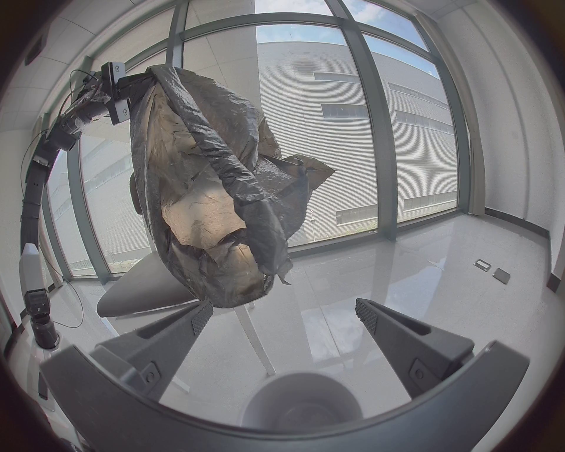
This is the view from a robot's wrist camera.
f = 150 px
Question: If I drew a straight line from the surface at x=363, y=168 to the surface at x=410, y=151, how long would it be? A rough figure will do.
Answer: Around 59 centimetres.

Question: The surface at x=245, y=87 — depth? A rough figure will do.
Answer: Around 85 centimetres.

Question: How far away does the surface at x=282, y=364 sit from the point where this was shot? A rough figure will do.
Answer: Around 43 centimetres.

Question: 49 centimetres: is the surface at x=410, y=151 farther than that from the camera? Write 1 for yes and 0 for no.
Answer: 1

